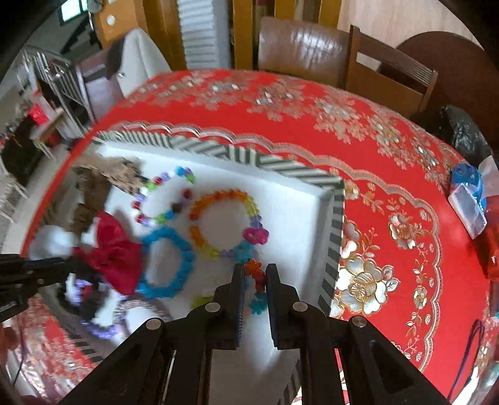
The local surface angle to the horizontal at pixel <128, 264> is 15°.
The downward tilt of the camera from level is 58°.
